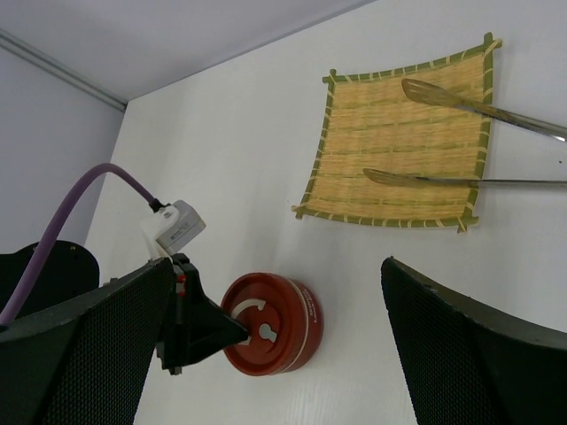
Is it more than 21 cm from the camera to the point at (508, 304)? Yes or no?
yes
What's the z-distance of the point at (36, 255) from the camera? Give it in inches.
Somewhere near 8.7 in.
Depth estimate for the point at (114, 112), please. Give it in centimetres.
About 101.2 cm from the camera.
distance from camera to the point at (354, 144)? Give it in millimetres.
Approximately 458 mm.
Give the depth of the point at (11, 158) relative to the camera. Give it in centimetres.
The point at (11, 158) sits about 81.9 cm away.
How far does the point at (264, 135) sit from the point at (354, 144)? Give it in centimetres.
Looks like 18.0 cm.
